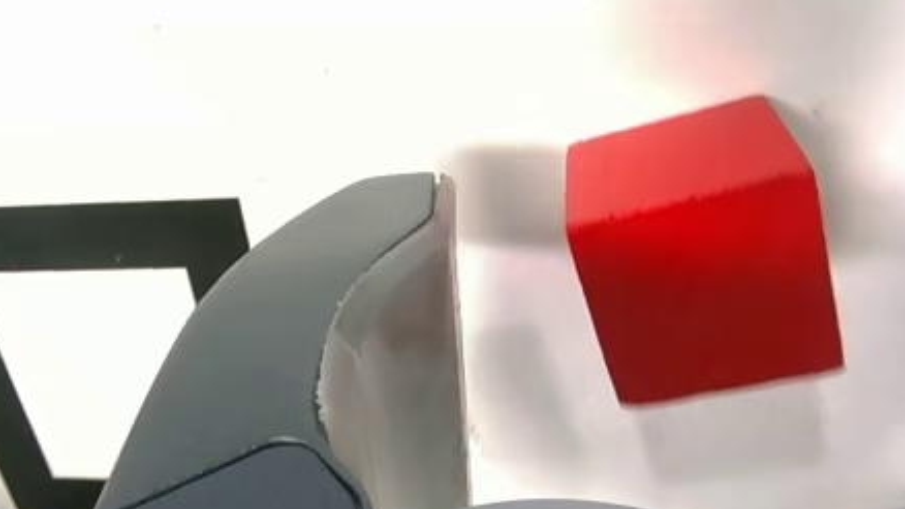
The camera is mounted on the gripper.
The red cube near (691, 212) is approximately 3.9 cm in width.
